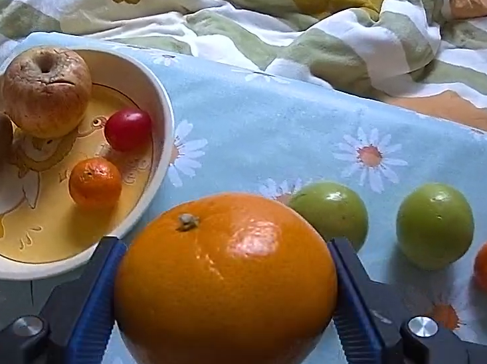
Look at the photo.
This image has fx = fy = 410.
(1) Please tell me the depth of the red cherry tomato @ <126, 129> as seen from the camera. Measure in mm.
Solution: around 280 millimeters
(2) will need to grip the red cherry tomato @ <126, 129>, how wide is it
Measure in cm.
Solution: around 3.3 centimeters
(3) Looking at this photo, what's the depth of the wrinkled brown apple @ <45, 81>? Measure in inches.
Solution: around 10.4 inches
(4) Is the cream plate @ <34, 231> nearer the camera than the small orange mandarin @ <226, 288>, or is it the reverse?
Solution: the small orange mandarin
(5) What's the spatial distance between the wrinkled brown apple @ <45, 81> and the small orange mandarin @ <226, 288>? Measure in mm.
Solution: around 230 millimeters
